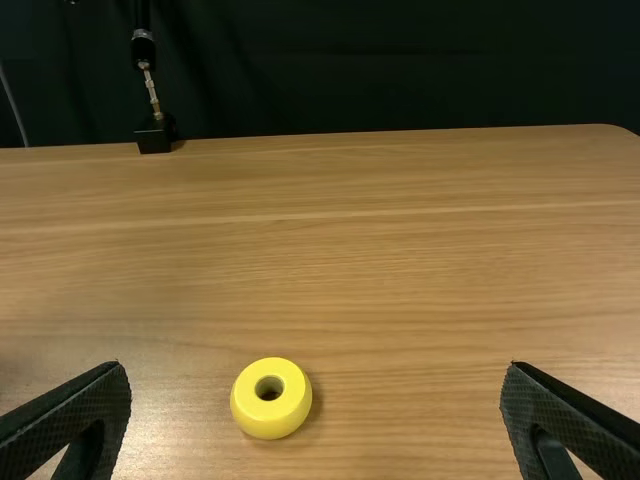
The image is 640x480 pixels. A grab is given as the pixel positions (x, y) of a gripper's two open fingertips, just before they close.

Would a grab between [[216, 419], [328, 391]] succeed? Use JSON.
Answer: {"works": true}

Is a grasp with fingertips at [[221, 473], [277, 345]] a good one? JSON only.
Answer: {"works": true}

